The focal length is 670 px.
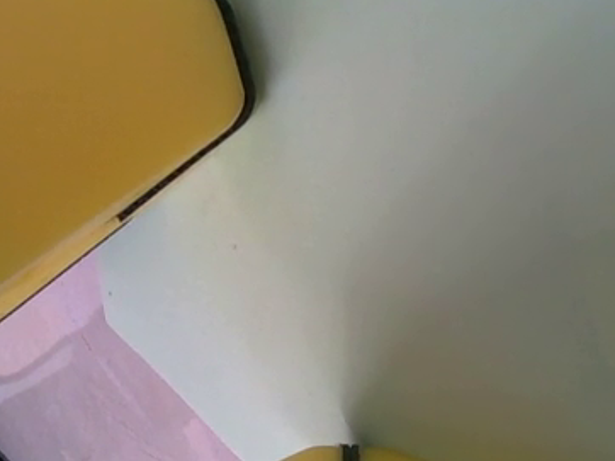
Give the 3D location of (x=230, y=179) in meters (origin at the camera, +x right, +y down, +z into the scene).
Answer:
(-0.010, -0.007, 0.090)

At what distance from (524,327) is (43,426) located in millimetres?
213

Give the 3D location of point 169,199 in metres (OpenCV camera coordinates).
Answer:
(-0.021, -0.005, 0.105)

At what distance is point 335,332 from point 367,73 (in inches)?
1.40

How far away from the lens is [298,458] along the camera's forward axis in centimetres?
8.5

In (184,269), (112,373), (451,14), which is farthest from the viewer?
(112,373)

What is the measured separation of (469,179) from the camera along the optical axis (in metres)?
0.061

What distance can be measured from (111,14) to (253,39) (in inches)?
0.69

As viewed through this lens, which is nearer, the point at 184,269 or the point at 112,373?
the point at 184,269

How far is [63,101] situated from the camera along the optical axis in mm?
61

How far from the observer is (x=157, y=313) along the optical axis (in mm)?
126

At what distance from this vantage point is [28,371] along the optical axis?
21.9 centimetres

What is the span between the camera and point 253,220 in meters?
0.090

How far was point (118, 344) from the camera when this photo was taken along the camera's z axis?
0.148 m

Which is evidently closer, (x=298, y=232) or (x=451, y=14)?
(x=451, y=14)

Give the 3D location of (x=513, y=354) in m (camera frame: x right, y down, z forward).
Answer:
(0.021, 0.012, 0.066)

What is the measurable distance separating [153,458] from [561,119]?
0.139 meters

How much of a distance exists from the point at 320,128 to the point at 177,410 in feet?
0.281

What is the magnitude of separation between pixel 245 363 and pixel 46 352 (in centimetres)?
10.9

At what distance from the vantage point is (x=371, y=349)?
82 millimetres

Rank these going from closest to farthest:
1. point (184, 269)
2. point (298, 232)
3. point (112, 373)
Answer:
point (298, 232) < point (184, 269) < point (112, 373)

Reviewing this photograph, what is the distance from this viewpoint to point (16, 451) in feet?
0.969

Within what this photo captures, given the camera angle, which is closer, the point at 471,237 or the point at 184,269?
the point at 471,237
